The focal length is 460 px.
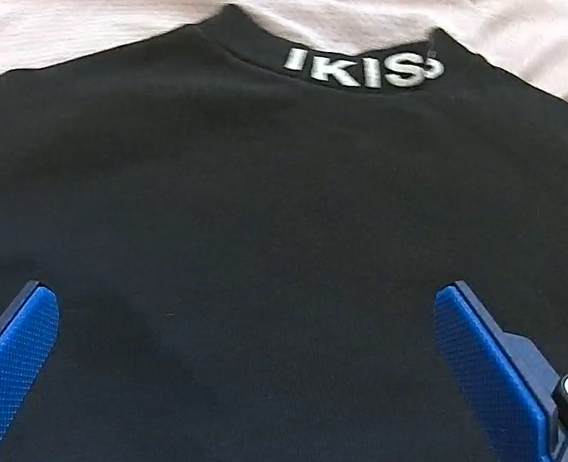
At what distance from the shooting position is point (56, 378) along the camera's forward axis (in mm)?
138

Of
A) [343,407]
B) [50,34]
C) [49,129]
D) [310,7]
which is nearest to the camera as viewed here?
[343,407]

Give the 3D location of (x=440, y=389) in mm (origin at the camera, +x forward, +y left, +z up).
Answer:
(165, -60, -62)

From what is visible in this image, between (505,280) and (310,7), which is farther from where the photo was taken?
(310,7)

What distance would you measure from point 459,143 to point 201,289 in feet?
0.48

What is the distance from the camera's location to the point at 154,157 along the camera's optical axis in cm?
18.6

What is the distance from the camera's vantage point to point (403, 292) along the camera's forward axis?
0.592ft

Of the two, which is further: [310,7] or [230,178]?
[310,7]

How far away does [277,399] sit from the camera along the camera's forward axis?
152 mm

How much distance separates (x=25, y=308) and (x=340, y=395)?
10.8 centimetres

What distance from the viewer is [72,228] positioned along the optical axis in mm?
166

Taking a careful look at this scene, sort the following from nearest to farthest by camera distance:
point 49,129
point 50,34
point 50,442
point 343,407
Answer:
point 50,442, point 343,407, point 49,129, point 50,34

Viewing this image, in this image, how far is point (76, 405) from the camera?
0.14 meters

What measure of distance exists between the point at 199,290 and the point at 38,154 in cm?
9.1

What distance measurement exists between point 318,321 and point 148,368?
0.06 metres

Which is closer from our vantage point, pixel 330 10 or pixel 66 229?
pixel 66 229

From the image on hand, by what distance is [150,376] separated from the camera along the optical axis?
147 millimetres

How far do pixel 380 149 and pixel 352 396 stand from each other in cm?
11.1

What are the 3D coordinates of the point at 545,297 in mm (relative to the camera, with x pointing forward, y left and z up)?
(190, -121, -34)

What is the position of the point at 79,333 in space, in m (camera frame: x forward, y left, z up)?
(0.148, 0.070, -0.038)

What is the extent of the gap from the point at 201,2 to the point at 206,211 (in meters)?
0.14

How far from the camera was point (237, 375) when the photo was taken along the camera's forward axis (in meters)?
0.15

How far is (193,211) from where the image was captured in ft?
0.59
